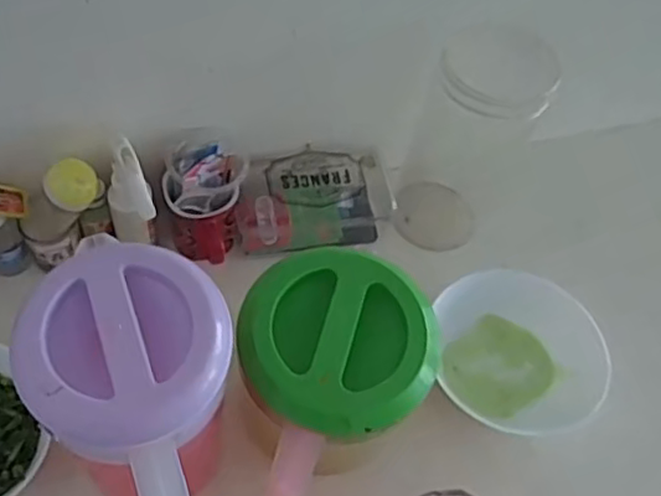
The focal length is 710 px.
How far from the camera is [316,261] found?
0.523m

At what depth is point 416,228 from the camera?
2.412 feet

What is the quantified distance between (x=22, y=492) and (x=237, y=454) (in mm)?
175

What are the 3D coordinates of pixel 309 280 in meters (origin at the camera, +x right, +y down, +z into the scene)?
(-0.016, 0.023, 0.513)

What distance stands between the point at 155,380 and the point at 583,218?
0.592m

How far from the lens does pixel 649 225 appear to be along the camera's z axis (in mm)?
835

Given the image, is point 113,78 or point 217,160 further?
point 113,78

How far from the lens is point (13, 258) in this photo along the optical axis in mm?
623

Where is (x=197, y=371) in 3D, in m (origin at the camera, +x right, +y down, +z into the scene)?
(-0.075, 0.070, 0.396)

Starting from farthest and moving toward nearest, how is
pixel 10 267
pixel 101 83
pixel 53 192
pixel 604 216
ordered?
pixel 604 216
pixel 101 83
pixel 10 267
pixel 53 192

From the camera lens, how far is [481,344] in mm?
665

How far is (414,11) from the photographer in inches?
26.34

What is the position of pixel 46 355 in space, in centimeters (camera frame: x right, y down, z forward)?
(-15.9, 6.1, 38.1)

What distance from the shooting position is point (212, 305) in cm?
41.2

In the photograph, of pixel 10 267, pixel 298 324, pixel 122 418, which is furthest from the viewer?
pixel 10 267

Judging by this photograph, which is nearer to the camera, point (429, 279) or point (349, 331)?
point (349, 331)

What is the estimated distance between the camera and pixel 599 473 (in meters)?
0.783

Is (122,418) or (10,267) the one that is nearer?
(122,418)

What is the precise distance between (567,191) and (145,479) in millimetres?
603

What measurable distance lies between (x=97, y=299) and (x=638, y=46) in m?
0.796

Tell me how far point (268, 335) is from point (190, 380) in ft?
0.343

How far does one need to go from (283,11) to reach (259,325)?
0.362m

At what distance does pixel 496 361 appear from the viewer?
2.120 feet
